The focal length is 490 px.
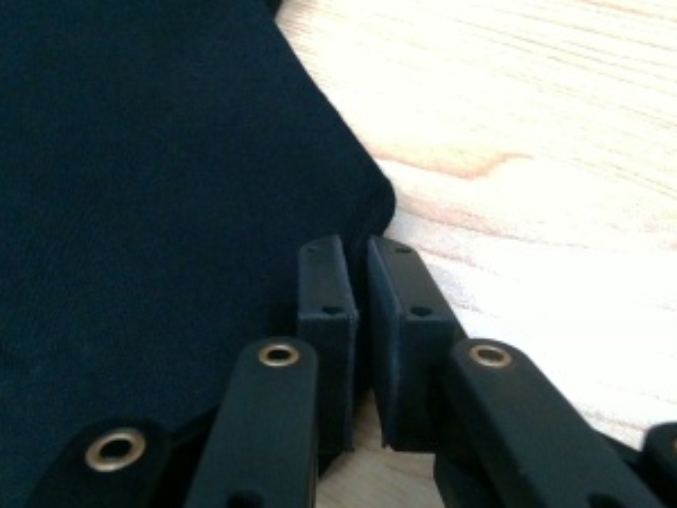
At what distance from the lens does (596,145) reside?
136 mm

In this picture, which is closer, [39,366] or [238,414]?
[238,414]

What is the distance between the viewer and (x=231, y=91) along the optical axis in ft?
0.489

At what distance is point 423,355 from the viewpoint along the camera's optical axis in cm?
7.9

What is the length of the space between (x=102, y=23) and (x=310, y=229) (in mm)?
99

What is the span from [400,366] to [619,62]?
12.1 cm

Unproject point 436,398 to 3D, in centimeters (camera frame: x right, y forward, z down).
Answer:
(1.5, 7.9, 2.3)

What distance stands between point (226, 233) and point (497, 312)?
0.255 feet

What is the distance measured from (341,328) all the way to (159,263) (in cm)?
8.2

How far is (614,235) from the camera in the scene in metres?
0.129

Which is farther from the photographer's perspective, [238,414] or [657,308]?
[657,308]

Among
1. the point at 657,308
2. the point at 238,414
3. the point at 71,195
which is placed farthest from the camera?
the point at 71,195

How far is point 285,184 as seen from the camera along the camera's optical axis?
0.142m

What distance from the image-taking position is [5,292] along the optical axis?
135 mm

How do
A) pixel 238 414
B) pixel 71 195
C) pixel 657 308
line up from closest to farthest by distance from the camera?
pixel 238 414
pixel 657 308
pixel 71 195

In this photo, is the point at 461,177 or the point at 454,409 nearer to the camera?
the point at 454,409

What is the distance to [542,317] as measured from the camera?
0.128m

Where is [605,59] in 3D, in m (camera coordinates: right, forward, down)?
(0.076, 0.146, -0.056)

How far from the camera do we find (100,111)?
15.2 centimetres

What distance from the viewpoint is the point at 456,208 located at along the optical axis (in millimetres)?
135

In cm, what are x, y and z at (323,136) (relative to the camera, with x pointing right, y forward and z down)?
(-0.5, 14.3, -3.4)

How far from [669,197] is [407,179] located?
0.066 metres

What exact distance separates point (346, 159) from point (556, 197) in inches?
2.21
